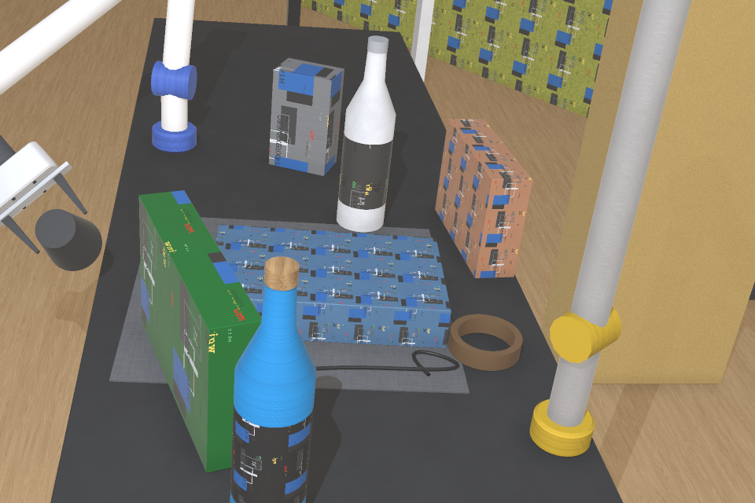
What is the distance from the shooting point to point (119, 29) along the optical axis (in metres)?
4.919

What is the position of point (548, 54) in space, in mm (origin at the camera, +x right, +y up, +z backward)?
(783, 902, -4537)

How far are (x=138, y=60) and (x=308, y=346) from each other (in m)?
3.576

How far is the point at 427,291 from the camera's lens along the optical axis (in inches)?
51.57

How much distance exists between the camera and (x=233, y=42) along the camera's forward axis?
2301 mm

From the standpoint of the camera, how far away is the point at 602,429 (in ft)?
8.366

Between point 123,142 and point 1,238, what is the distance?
816 mm

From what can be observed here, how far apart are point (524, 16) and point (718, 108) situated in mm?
2356

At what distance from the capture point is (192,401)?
1075 mm

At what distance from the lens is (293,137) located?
1709 mm

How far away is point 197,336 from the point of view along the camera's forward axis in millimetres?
1017

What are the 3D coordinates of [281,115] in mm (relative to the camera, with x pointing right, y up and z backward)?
(-165, 233, -1696)

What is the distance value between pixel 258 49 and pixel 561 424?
140.3 cm

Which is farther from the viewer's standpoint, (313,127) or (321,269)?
(313,127)

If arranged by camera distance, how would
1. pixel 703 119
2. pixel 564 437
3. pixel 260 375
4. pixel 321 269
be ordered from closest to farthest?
pixel 260 375
pixel 564 437
pixel 321 269
pixel 703 119

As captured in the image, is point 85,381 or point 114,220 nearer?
point 85,381

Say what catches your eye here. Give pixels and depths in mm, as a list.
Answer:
- bottle (274, 399): 892 mm

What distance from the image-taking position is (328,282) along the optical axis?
130.6 centimetres
